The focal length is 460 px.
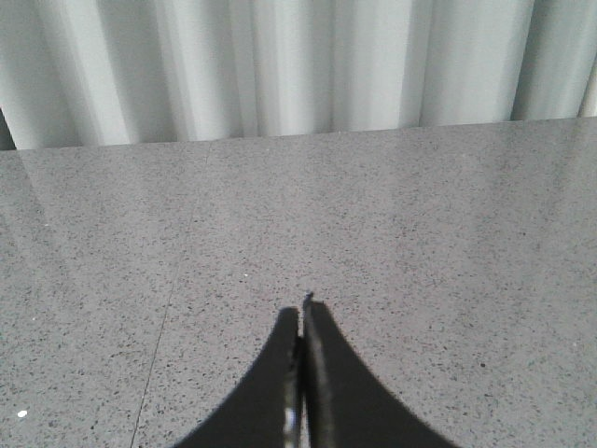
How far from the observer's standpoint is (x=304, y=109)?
654 mm

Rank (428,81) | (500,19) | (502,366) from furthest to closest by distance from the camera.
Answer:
(428,81)
(500,19)
(502,366)

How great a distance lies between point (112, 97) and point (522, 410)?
0.582m

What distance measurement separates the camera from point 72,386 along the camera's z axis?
325 mm

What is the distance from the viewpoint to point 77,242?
46.7 cm

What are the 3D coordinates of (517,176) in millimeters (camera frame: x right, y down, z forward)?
(259, -42, 541)

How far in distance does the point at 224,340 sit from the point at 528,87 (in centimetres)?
59.5

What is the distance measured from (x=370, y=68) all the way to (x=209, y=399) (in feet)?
1.593

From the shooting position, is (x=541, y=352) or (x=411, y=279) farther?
(x=411, y=279)

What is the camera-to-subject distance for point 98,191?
0.551 m

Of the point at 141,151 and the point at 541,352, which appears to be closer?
the point at 541,352

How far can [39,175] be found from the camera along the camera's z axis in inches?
23.26

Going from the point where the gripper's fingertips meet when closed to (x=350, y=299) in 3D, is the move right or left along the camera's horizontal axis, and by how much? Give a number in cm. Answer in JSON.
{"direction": "right", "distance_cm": 4.3}

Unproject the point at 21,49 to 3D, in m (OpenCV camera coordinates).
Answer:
(-0.354, -0.211, 0.600)

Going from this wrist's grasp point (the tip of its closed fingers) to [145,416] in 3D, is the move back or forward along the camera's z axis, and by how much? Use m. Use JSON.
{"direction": "forward", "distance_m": 0.187}

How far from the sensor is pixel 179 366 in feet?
1.102

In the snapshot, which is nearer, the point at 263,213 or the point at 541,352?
the point at 541,352

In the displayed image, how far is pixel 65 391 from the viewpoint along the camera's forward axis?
1.058ft

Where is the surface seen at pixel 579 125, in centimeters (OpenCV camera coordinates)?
(40.0, -12.3, 65.2)

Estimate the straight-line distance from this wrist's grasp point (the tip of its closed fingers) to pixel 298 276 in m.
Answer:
0.295

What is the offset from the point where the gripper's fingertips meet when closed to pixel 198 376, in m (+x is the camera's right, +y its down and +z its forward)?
(-0.072, 0.084, 0.211)

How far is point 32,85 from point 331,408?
69.3 cm

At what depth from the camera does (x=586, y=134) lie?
24.66 inches

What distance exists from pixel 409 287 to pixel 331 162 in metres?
0.240

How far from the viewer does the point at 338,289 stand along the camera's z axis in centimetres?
39.5

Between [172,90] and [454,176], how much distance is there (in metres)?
0.402

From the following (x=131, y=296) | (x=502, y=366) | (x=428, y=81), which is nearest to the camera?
(x=502, y=366)
